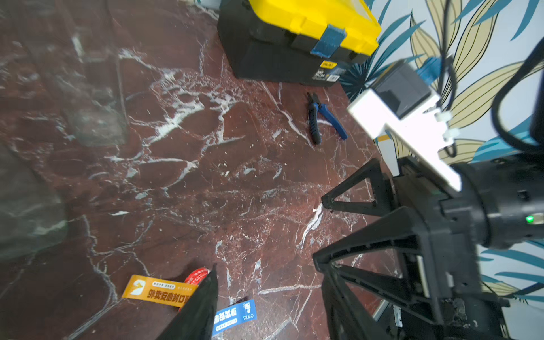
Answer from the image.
Question: The orange label at pixel (165, 292) closer than 9.8 inches to the fingertips? Return a boolean.
Answer: true

Question: Does the yellow-lidded toolbox at pixel (286, 40) lie left or right of the jaws?
Answer: right

Question: How far is the yellow-lidded toolbox at pixel (286, 40) beyond where the jaws currently end, along the gripper axis? Round it.
Answer: 14 inches

Question: Need the vertical delta between the gripper's pointing axis and the yellow-lidded toolbox at pixel (286, 40) in end-effector coordinates. Round it.
Answer: up by 5 inches

